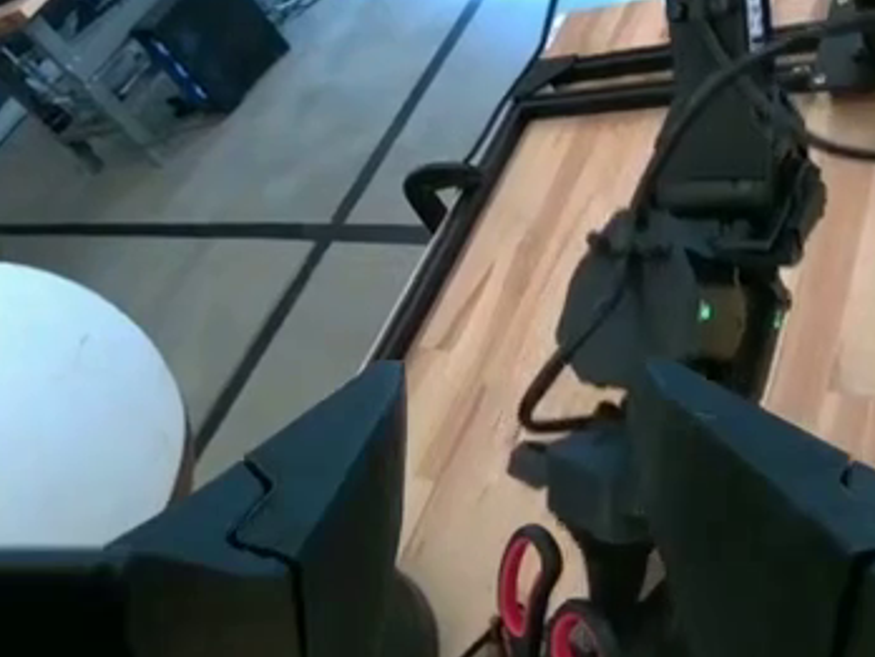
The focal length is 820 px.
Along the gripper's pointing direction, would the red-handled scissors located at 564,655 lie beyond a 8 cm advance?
yes
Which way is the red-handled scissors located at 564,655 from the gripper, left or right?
Looks like right.
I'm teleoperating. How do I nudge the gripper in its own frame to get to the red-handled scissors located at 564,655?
You'd move 4.2 cm to the right, 24.8 cm down and 19.6 cm forward.
